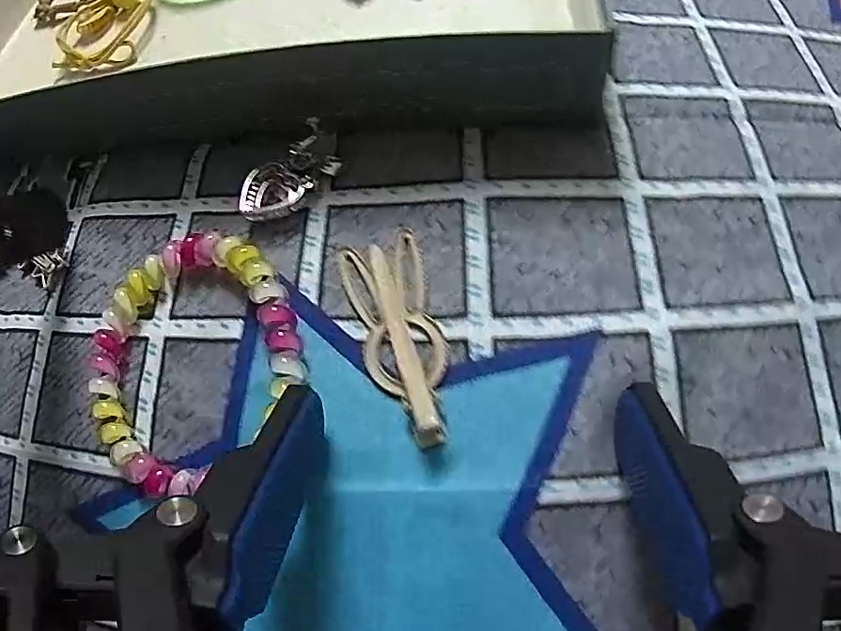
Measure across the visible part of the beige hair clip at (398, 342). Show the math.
Physical span: about 2.0 cm
Edges: (362, 354), (440, 330)
Apparent span = sqrt((440 - 362)^2 + (354 - 330)^2) = 82 px
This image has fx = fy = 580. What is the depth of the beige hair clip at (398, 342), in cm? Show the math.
Depth = focal length * physical span / apparent span = 580 * 2.0 / 82 = 14.1 cm
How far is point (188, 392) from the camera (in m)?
0.131
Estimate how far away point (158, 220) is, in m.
0.158
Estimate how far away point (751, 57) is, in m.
0.184
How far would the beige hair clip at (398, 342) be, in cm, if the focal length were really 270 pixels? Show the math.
Depth = focal length * physical span / apparent span = 270 * 2.0 / 82 = 6.6 cm
